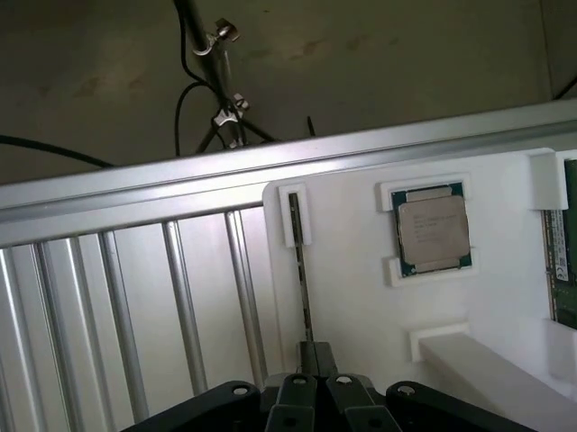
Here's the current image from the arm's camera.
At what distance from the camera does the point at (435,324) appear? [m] 0.226 m
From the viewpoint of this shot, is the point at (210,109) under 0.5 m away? No
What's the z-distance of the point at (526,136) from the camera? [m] 0.238 m
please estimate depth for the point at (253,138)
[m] 0.885 m
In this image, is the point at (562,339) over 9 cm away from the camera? Yes
